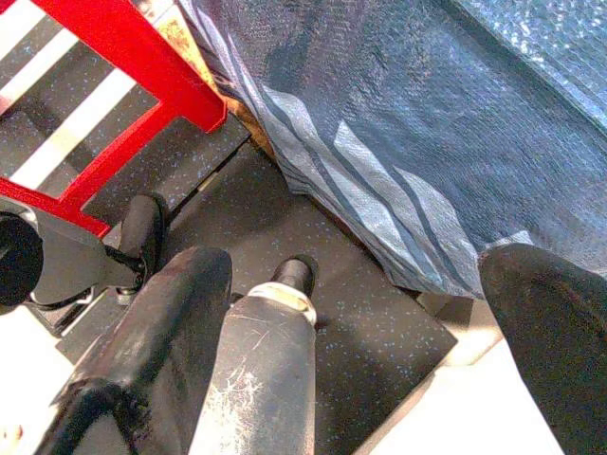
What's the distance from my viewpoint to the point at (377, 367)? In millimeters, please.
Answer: The point at (377, 367) lies at roughly 618mm from the camera.
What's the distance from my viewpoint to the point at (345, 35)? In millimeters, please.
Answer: The point at (345, 35) lies at roughly 198mm from the camera.
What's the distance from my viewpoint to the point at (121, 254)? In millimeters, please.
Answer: The point at (121, 254) lies at roughly 559mm from the camera.
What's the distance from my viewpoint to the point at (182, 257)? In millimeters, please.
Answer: The point at (182, 257) lies at roughly 85mm from the camera.
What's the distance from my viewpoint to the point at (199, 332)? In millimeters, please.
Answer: The point at (199, 332) lies at roughly 73mm from the camera.
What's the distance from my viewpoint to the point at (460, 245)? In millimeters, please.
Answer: The point at (460, 245) lies at roughly 273mm from the camera.
